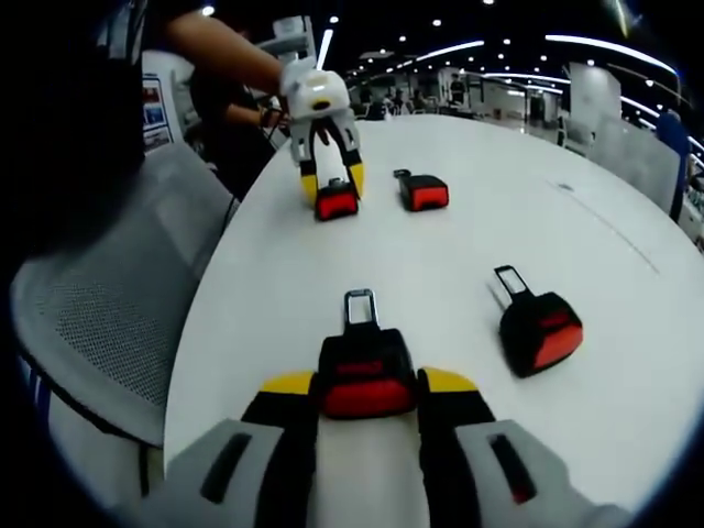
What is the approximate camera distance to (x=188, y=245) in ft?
0.840

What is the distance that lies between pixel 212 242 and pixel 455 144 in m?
0.638

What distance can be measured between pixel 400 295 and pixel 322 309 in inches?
2.38

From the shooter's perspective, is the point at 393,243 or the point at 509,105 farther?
the point at 509,105

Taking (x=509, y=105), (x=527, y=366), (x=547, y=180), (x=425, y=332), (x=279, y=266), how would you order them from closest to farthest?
(x=527, y=366) → (x=425, y=332) → (x=279, y=266) → (x=547, y=180) → (x=509, y=105)

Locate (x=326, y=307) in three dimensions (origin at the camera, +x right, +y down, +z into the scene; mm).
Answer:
(-26, 29, 175)

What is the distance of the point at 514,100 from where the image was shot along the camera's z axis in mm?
3630

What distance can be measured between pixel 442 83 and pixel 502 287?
6676mm

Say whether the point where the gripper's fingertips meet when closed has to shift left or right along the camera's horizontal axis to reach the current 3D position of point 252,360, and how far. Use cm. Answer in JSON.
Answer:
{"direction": "left", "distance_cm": 8.2}

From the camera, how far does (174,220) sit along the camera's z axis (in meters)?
0.237

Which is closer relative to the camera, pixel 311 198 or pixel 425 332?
pixel 425 332

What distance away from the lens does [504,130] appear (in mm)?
823

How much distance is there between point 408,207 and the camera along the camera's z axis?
0.276m

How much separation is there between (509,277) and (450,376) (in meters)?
0.120

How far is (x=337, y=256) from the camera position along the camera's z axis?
22.2cm

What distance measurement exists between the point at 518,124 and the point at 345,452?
261.45 inches

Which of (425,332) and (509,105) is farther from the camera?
(509,105)

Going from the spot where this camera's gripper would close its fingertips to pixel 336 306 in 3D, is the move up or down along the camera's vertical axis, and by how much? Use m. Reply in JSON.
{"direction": "up", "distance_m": 0.034}

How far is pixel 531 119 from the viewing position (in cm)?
357.1

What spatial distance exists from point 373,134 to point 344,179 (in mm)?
550

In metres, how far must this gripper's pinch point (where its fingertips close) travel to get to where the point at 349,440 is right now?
0.040

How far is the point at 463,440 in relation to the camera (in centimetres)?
4.8

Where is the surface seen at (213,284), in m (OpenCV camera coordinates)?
(-0.163, 0.016, 0.221)

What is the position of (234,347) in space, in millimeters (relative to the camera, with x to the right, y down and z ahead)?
(-99, 60, 156)

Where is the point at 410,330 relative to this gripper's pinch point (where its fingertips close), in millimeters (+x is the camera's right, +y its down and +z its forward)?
(29, -22, 23)

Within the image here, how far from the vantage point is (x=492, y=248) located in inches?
7.80

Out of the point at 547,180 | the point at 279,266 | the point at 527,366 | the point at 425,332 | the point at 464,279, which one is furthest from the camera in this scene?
the point at 547,180
